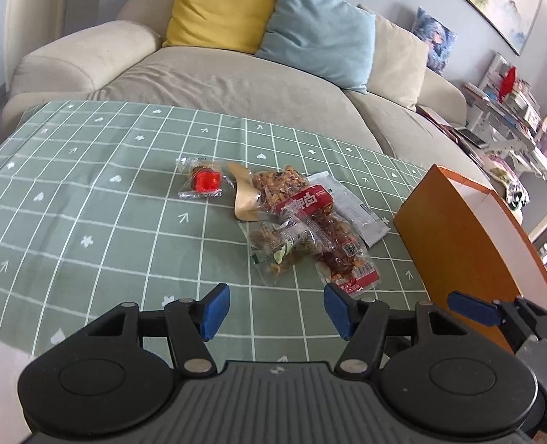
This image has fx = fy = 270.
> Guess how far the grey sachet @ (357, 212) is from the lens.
35.1cm.
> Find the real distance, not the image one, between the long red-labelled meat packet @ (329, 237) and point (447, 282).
16.9cm.
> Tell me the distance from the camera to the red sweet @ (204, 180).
27.7cm.
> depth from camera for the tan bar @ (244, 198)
29.8cm.
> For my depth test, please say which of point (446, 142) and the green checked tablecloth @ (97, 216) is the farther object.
Point (446, 142).
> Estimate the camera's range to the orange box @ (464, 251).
25.6cm.
